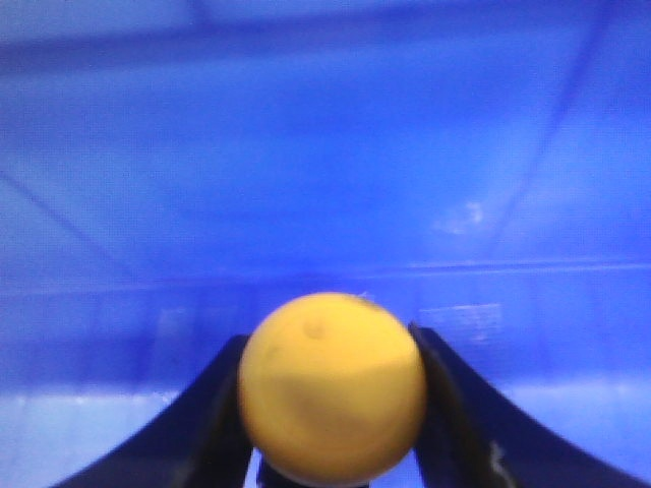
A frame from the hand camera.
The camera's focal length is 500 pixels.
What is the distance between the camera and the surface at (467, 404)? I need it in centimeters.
8.1 centimeters
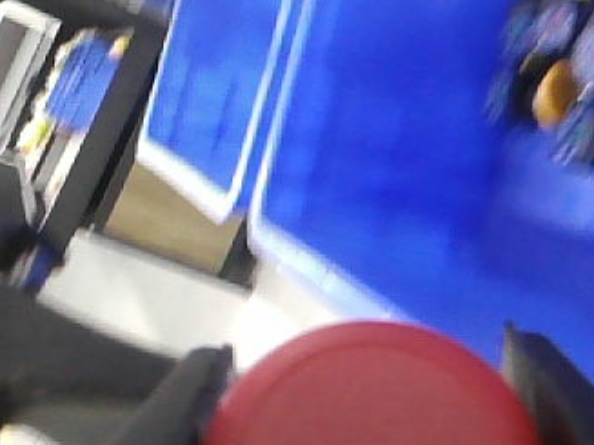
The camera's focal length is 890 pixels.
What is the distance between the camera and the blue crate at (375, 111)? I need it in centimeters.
56.3 centimeters
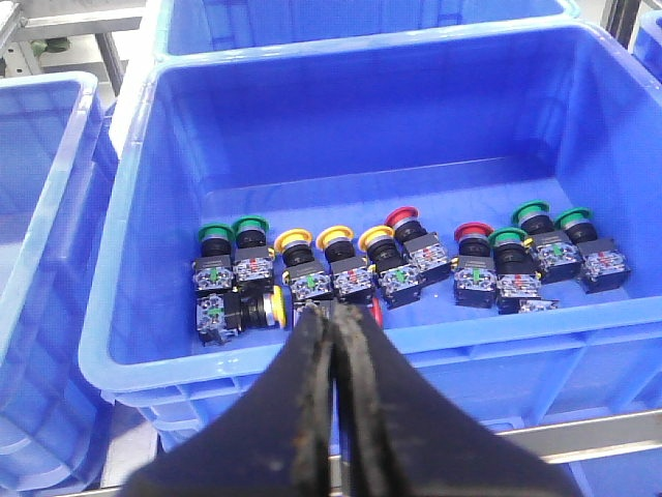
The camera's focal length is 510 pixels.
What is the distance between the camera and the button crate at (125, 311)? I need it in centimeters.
31.2 centimeters
